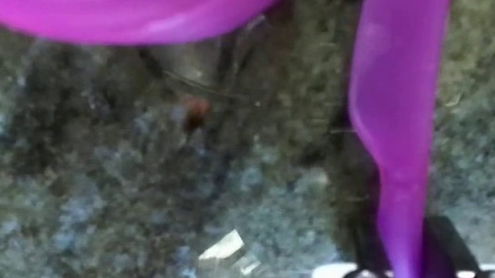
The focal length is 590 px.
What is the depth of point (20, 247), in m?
0.17
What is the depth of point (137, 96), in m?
0.16
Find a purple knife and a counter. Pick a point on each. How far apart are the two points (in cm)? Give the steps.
Purple knife: pixel (402, 85), depth ≈ 14.9 cm
Counter: pixel (53, 222), depth ≈ 16.9 cm
Gap in the image plane ≈ 10.2 cm
Depth gap = 16.9 − 14.9 = 2.0 cm
Straight-line distance = √(gap in the image plane² + depth gap²) = √(10.2² + 2.0²) = 10.4 cm
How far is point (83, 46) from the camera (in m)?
0.15
